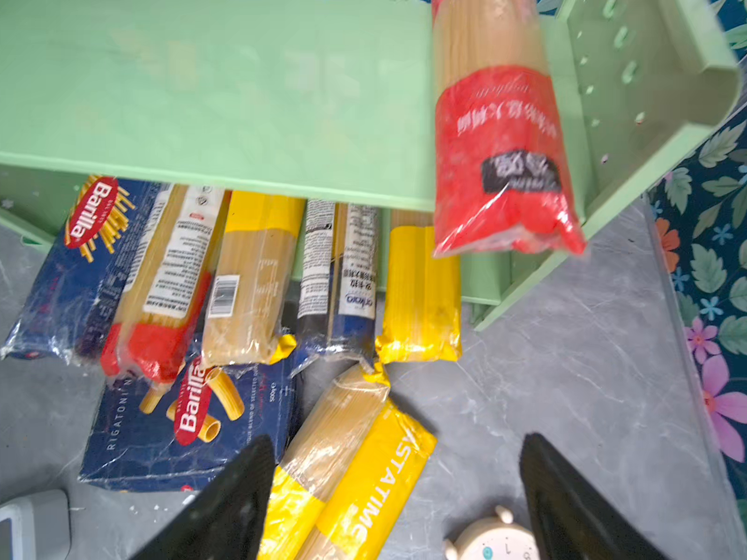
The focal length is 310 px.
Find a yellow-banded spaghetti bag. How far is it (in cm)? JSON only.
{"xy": [357, 520], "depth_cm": 33.3}
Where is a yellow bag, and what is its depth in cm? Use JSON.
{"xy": [422, 310], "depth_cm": 28.4}
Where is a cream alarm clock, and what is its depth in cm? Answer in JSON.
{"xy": [494, 539], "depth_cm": 32.9}
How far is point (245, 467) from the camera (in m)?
0.078
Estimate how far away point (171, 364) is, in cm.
28.4
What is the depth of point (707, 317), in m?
0.470
